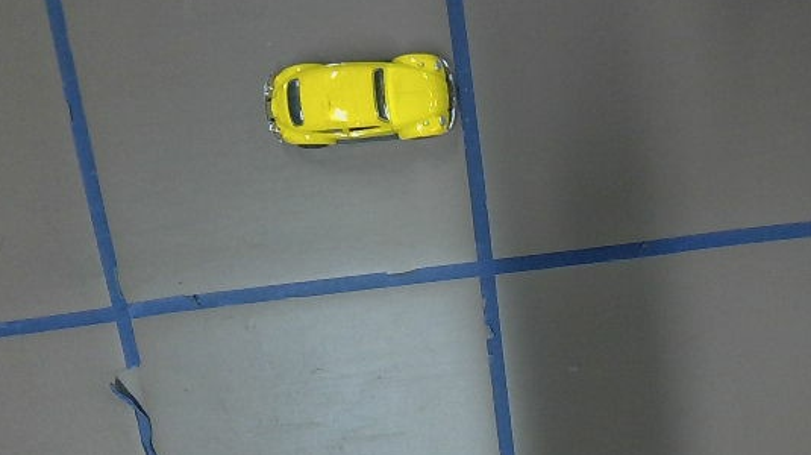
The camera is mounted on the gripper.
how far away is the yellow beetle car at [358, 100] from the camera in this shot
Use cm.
approximately 40.8 cm
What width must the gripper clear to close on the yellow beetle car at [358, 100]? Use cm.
approximately 4.3 cm
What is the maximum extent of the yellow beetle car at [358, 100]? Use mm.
approximately 111 mm
